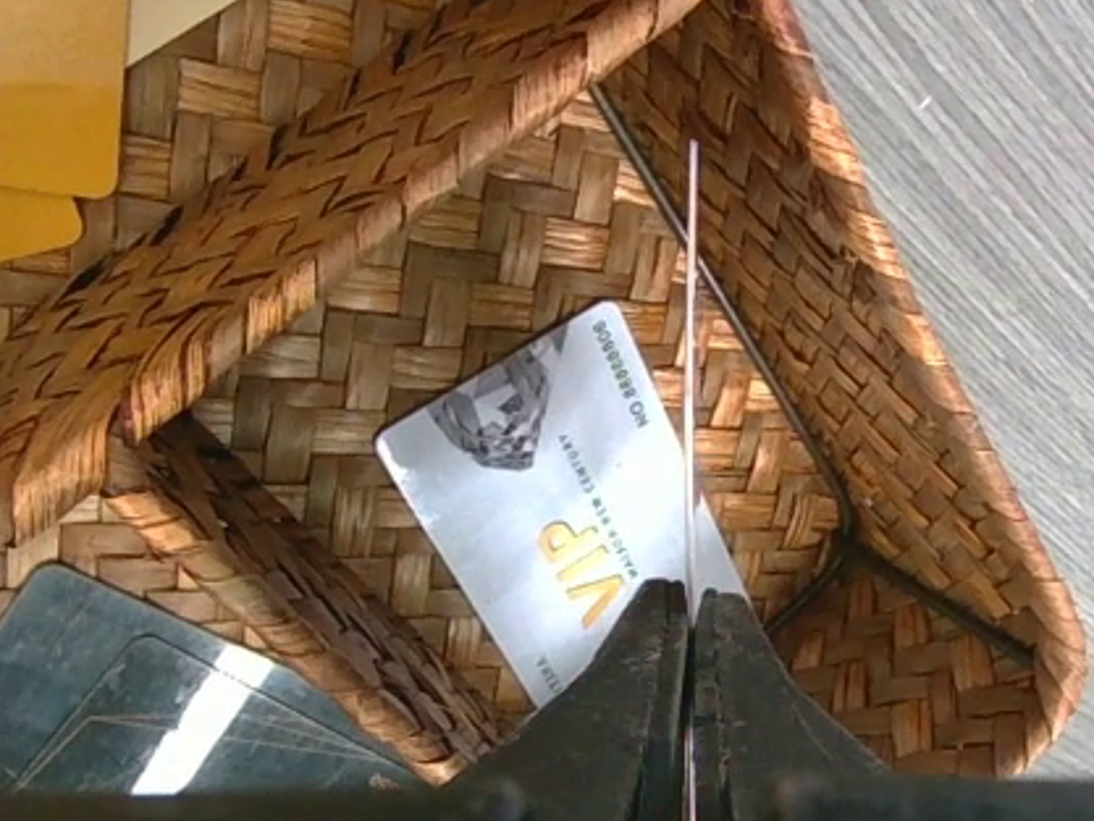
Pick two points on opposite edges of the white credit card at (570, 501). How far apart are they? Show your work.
Actual size ~ 5.4 cm
Edge pixels: (452, 572), (677, 438)
Size in pixels = sqrt((677 - 452)**2 + (572 - 438)**2) = 262 px
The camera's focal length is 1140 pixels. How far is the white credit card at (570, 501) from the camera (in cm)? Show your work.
Distance = focal length * actual size / size in pixels = 1140 * 5.4 / 262 = 23.5 cm
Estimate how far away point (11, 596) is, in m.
0.186
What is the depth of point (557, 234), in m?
0.212
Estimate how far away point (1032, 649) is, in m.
0.215
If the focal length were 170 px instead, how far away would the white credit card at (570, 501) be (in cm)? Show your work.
Distance = focal length * actual size / size in pixels = 170 * 5.4 / 262 = 3.5 cm
